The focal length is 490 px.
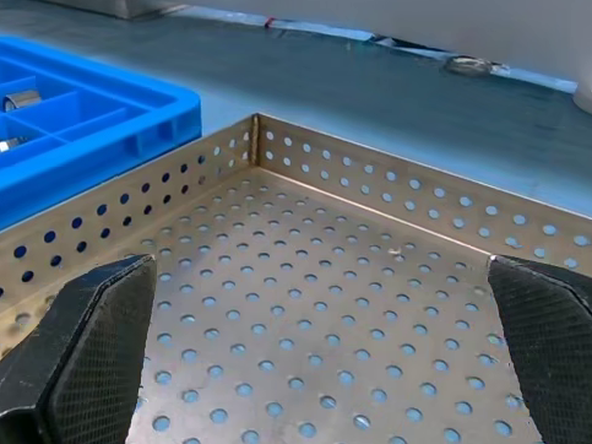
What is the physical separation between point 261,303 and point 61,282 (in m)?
0.096

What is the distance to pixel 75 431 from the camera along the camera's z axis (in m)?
0.060

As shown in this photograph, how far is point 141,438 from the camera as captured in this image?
0.549 feet

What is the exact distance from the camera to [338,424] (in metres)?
0.180

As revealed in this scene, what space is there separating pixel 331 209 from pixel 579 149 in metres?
0.237

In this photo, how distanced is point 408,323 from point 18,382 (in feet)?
0.634

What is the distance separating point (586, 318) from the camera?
2.94 inches

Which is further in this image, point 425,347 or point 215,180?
point 215,180

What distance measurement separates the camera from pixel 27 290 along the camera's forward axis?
21.3 cm

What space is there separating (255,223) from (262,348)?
0.304 feet

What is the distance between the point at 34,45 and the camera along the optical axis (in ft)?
1.222

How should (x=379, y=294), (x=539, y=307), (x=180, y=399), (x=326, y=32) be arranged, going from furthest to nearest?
(x=326, y=32) → (x=379, y=294) → (x=180, y=399) → (x=539, y=307)

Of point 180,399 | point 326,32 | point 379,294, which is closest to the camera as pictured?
point 180,399

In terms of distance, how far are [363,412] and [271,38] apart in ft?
1.785

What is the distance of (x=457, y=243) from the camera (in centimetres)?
28.4

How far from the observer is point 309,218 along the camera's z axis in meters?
0.292

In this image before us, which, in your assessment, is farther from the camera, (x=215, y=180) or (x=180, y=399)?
(x=215, y=180)

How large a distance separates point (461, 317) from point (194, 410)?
0.433 feet

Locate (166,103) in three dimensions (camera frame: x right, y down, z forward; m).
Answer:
(-0.081, -0.073, 0.297)

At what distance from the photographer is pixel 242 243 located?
26.5cm

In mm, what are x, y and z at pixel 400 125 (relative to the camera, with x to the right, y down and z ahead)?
(88, -82, 419)

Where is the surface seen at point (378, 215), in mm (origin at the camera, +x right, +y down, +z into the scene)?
(50, -4, 302)
